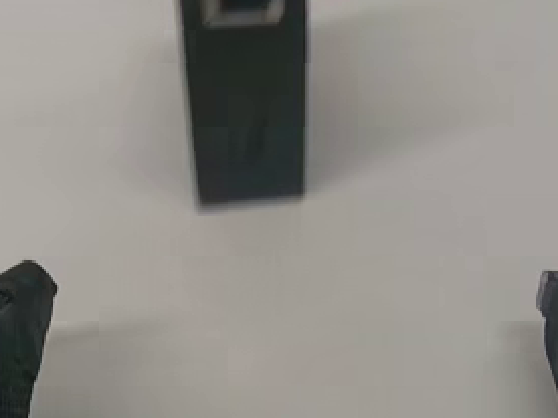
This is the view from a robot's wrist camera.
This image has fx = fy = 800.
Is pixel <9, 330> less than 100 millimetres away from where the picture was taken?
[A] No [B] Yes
B

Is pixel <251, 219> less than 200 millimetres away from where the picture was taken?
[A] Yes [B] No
A

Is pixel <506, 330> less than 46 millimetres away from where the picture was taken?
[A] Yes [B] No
B

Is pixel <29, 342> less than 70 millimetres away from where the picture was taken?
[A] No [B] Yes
A

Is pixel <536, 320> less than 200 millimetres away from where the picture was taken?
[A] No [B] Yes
B

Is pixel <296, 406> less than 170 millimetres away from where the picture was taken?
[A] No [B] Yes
B

